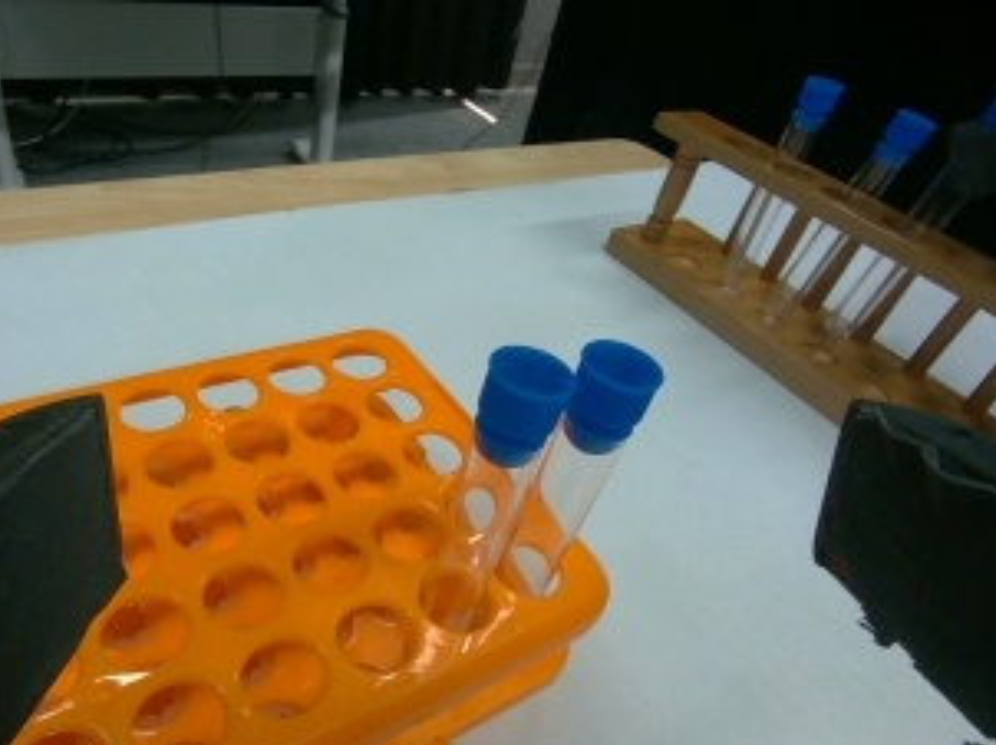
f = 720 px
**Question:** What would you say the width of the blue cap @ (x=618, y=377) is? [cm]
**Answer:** 1.3 centimeters.

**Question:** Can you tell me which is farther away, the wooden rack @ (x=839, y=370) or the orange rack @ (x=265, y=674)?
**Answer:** The wooden rack.

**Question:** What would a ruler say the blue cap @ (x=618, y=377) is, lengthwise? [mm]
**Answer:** 23 millimeters.

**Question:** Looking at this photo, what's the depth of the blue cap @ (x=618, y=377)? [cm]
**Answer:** 13.7 centimeters.

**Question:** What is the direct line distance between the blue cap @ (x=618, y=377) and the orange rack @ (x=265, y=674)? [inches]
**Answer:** 3.8 inches.

